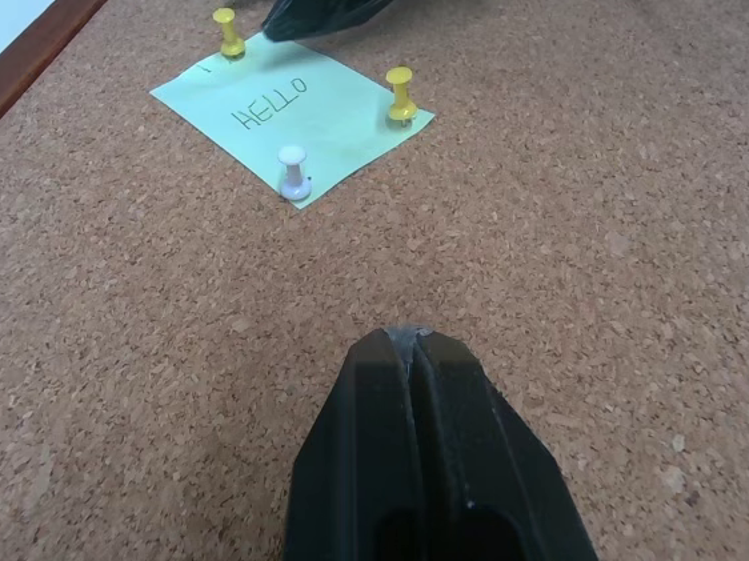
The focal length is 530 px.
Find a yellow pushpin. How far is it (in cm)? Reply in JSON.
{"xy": [232, 48], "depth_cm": 17.2}
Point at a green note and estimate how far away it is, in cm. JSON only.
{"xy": [285, 95], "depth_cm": 16.2}
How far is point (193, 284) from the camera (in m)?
0.121
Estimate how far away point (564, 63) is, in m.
0.165
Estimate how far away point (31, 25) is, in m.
0.191
